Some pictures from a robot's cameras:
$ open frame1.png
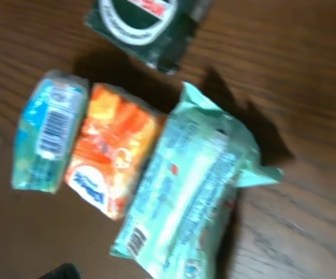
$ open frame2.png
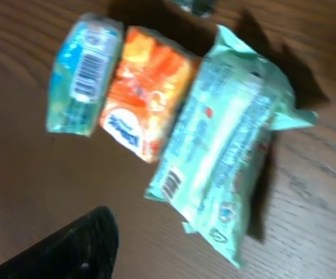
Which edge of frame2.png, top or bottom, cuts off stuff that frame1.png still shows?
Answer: Top.
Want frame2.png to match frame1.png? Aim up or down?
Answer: Up.
